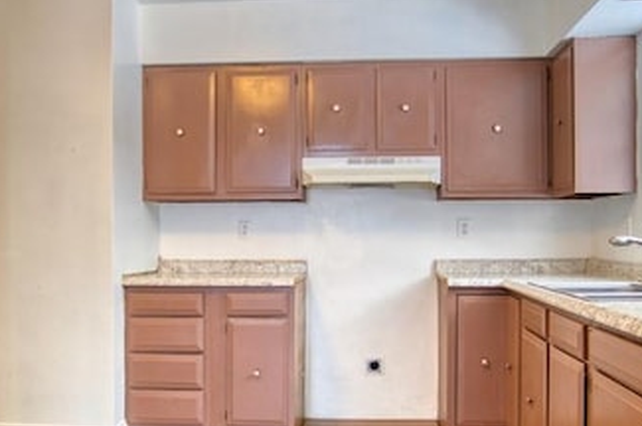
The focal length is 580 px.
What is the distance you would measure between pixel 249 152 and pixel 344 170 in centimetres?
57

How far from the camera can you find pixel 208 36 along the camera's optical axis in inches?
136

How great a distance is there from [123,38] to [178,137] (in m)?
0.59

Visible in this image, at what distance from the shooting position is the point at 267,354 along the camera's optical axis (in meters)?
3.04

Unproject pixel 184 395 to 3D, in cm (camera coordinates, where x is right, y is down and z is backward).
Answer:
(-73, 98, -304)

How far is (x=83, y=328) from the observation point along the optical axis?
299cm

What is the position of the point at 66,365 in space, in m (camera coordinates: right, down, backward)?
(-1.33, 0.80, -2.99)

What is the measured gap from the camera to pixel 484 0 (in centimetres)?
335

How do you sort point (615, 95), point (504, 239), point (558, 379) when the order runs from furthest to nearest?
point (504, 239)
point (615, 95)
point (558, 379)

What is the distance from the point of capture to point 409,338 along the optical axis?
137 inches

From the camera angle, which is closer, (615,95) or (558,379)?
(558,379)

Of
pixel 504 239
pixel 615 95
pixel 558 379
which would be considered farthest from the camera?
pixel 504 239

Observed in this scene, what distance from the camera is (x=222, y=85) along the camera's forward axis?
3.38m

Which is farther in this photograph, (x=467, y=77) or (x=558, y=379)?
(x=467, y=77)

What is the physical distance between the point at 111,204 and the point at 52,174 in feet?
1.16

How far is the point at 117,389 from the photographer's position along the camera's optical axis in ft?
9.85

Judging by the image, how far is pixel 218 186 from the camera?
11.0 feet

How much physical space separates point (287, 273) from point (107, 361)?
3.63 ft

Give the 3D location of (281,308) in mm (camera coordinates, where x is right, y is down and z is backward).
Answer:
(-209, 512, -3047)

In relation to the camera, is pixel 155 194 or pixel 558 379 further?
pixel 155 194

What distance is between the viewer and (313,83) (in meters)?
3.35

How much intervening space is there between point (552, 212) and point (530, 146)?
0.46 metres

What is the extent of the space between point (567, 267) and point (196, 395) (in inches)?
88.7
